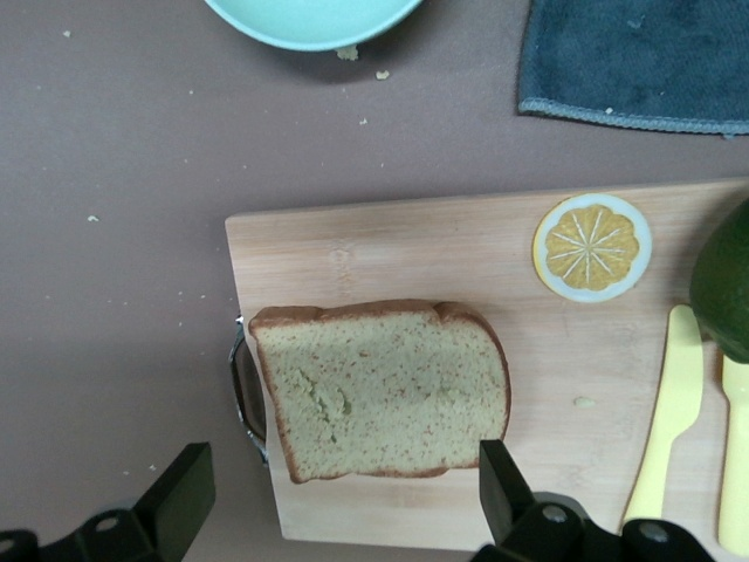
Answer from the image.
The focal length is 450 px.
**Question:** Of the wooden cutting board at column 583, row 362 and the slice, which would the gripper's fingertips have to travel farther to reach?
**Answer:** the wooden cutting board

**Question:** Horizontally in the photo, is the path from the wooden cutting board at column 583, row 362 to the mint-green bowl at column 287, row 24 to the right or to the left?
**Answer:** left

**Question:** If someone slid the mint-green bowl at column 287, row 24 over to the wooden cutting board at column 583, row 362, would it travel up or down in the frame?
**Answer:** down

